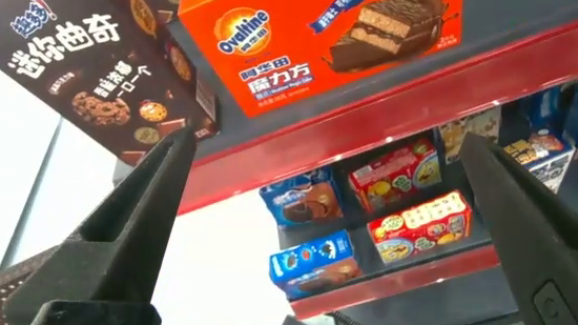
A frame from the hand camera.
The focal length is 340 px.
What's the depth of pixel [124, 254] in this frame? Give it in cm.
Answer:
8.0 centimetres.
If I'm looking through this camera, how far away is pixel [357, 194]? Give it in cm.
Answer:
53.4 centimetres.
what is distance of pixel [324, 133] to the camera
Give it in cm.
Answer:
23.2 centimetres.
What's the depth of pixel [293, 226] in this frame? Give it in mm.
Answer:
585 millimetres.
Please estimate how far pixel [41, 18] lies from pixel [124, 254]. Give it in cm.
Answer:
15.9 centimetres.
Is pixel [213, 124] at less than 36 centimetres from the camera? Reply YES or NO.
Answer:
YES.
